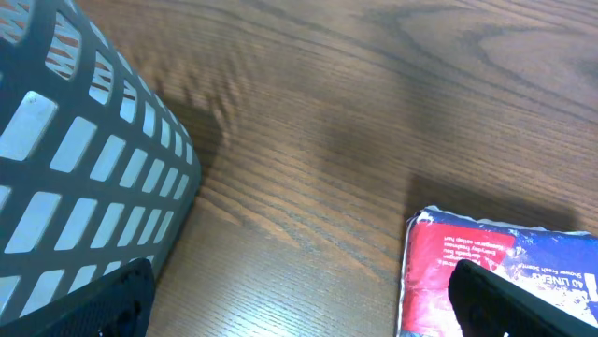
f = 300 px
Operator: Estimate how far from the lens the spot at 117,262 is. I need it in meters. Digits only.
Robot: 0.191
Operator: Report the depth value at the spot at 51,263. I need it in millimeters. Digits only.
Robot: 140
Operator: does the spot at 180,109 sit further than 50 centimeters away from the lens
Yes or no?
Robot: no
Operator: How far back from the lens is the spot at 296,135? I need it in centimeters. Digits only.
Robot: 30.3
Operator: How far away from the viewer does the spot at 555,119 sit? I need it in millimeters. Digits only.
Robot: 279
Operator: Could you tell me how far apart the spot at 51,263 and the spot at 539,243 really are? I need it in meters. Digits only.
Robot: 0.287
